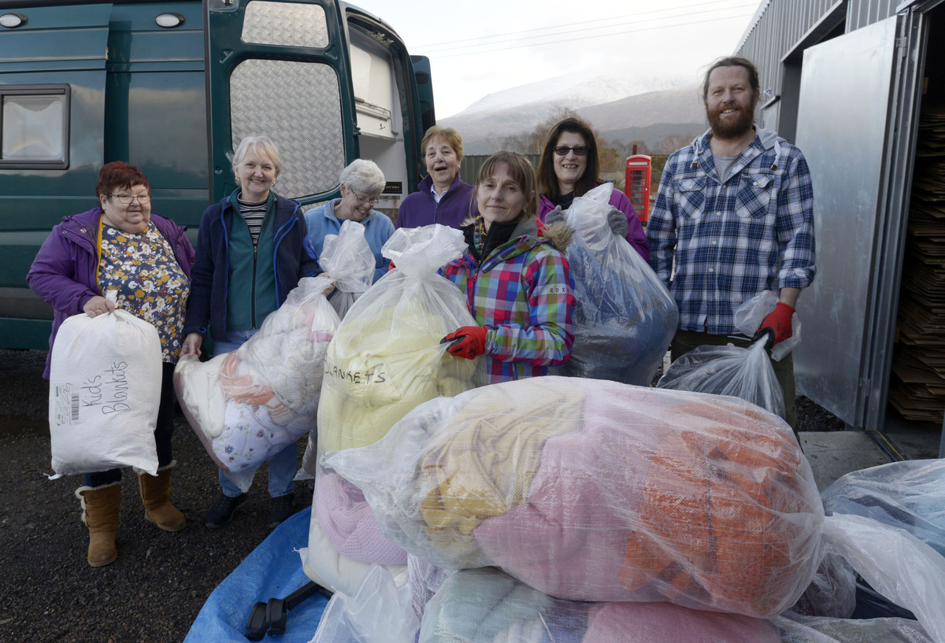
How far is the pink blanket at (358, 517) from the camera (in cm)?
175.1
